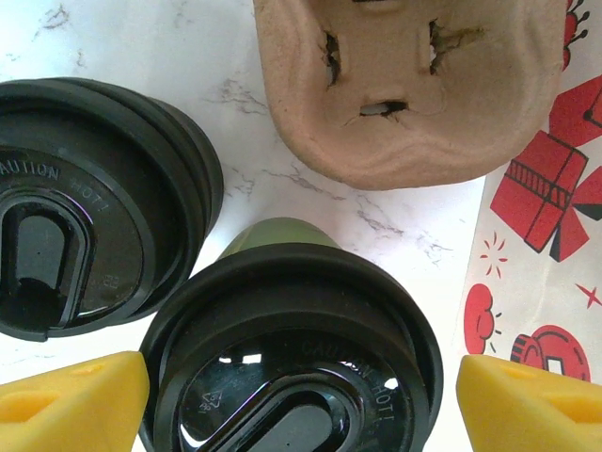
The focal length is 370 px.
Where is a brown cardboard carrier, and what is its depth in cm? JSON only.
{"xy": [393, 93], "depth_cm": 16.6}
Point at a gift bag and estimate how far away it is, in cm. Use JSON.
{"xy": [531, 311], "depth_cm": 16.8}
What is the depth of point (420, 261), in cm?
21.6
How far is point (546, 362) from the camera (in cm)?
15.7
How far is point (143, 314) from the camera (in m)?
0.136
